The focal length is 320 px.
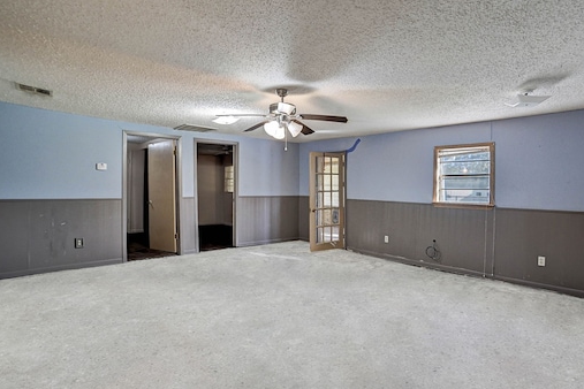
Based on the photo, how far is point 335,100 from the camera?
12.3 ft

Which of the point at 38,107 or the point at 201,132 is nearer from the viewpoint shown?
the point at 38,107

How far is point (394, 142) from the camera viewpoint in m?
5.68

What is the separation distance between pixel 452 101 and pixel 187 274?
4118 millimetres

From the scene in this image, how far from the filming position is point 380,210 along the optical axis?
5.90m

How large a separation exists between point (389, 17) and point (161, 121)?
4311mm

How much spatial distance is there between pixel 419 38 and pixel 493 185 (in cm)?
322

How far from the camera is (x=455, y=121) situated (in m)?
4.62

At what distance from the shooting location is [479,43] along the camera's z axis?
2.13 meters

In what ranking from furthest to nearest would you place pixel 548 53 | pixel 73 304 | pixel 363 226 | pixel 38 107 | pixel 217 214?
pixel 217 214, pixel 363 226, pixel 38 107, pixel 73 304, pixel 548 53

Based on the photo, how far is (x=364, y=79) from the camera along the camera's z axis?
297cm

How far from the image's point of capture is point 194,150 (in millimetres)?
6230

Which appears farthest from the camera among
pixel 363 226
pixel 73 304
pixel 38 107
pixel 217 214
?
pixel 217 214

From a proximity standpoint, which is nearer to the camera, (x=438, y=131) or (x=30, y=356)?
(x=30, y=356)

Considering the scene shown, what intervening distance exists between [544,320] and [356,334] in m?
1.90

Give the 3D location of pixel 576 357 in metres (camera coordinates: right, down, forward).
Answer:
(2.15, 1.23, 2.35)

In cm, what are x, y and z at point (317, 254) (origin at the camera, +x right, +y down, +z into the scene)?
(49, 111, 601)

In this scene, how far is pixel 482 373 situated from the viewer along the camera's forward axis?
216 centimetres

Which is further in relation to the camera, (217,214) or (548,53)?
(217,214)

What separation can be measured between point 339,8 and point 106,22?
4.72 ft

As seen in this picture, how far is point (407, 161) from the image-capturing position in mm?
5512

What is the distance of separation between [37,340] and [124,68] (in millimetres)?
2338

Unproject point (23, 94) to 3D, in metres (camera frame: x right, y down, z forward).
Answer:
(-3.14, -1.18, 4.00)
